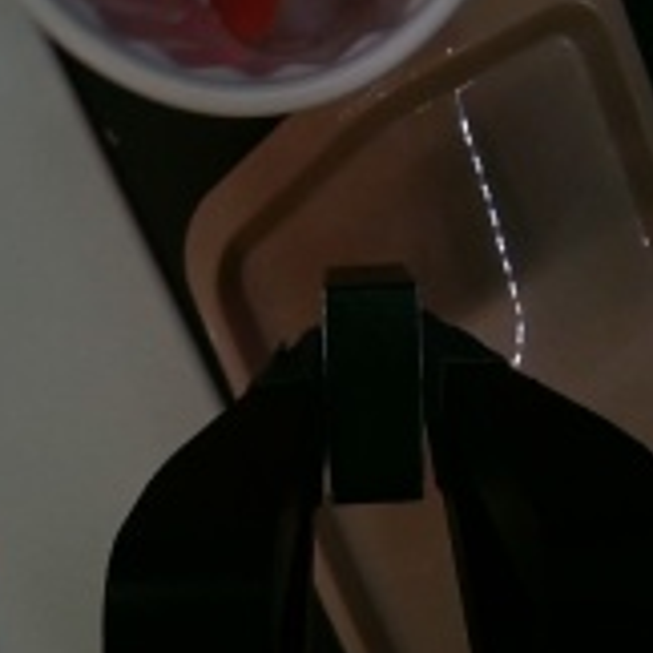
How far apart, point to point, are pixel <78, 328> and the pink tray near <590, 211> in millimetres? Just the number.
167
Estimate the camera's range to the pink tray near <590, 211>. I need it in millimetres. Just the number.
200
Tell me the distance from the viewpoint to pixel <223, 74>. I need it in millimetres. Just the number.
99
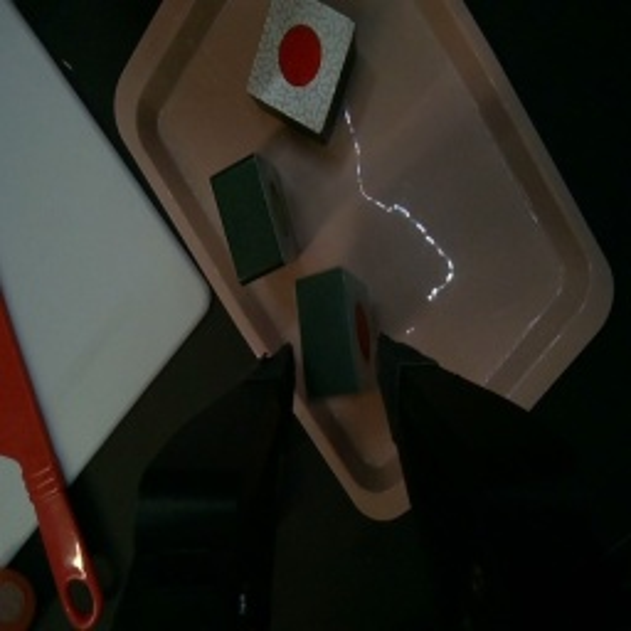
How far apart, point to point, are the flat pink plastic tray near <491, 223> and pixel <245, 297> in millimetres? Just the number.
121
Estimate the camera's range to the red-dotted slice near <301, 55>. I need it in millimetres. Just the number.
159
Tell me the distance from the viewpoint to the dark slice near <247, 218>. I need it in millimetres. Just the number.
155
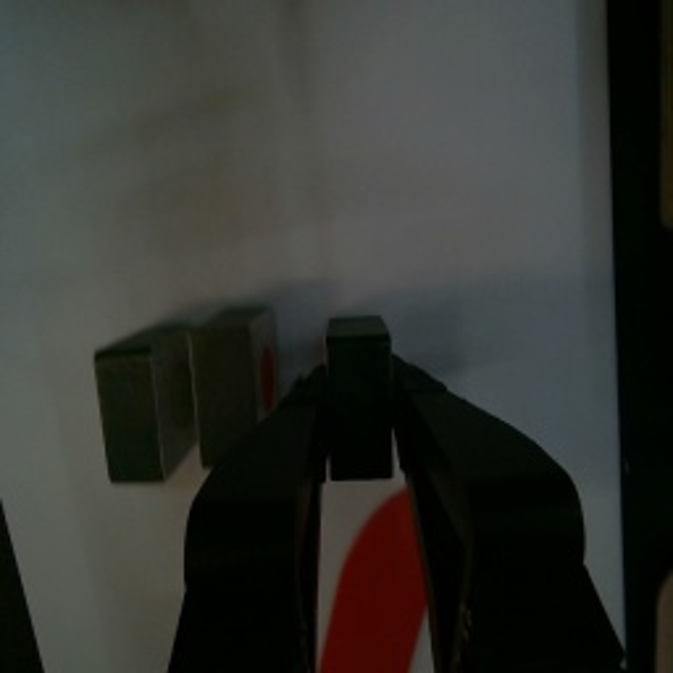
How far apart, point to point, are pixel <329, 61> and the red knife near <374, 566> in millimetres? Just the number.
150
Estimate the camera's range to the red knife near <374, 566>. I need it in millimetres. Just the number.
174
Tell me the distance from the viewpoint to pixel <329, 61>. I need it in millimetres. Just the number.
144
